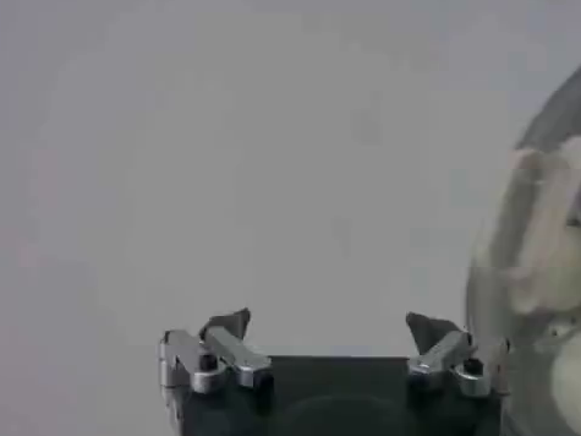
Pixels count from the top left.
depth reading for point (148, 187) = 60 cm
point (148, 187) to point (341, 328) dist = 35 cm
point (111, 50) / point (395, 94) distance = 42 cm
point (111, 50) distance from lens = 59 cm
